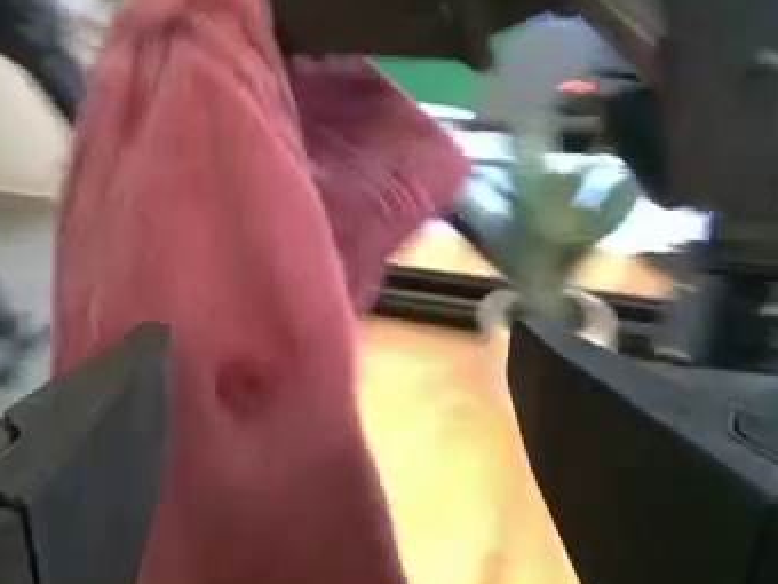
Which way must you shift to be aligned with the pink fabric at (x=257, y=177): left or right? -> Left.
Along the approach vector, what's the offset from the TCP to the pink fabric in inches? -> About 1.5in.
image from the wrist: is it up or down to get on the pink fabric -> Up.
